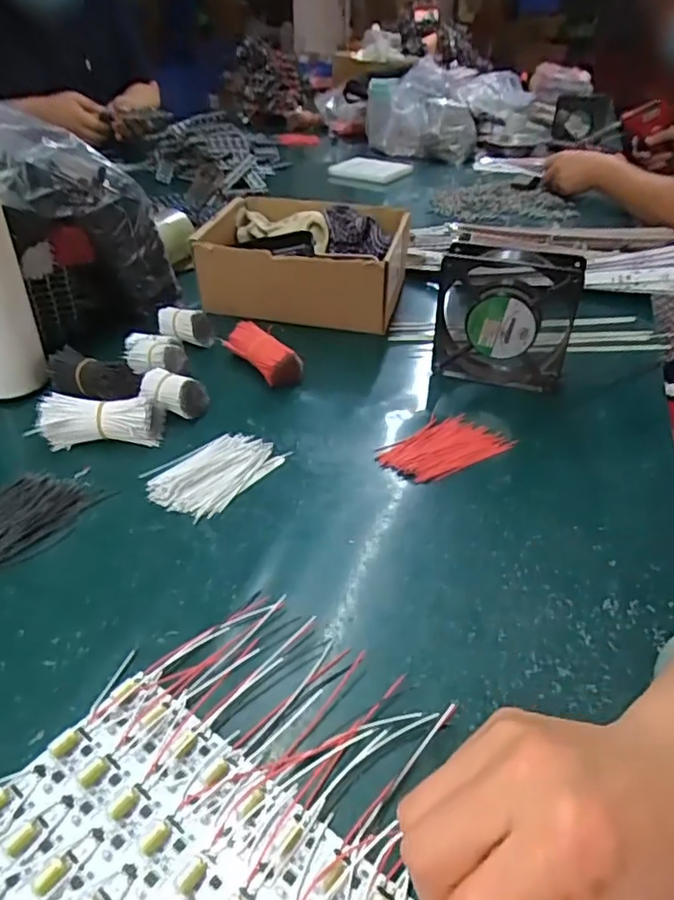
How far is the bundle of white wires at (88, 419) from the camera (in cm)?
49.0
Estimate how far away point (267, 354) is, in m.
0.569
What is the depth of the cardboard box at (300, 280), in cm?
70.0
